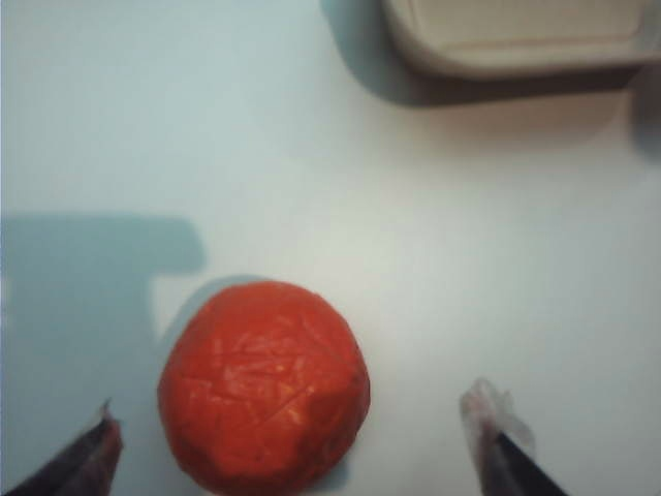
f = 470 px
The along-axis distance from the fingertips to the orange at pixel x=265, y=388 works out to 1.4 inches.
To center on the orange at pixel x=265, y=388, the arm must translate left.
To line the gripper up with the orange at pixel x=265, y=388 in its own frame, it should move 0.5 inches left and 0.8 inches down.
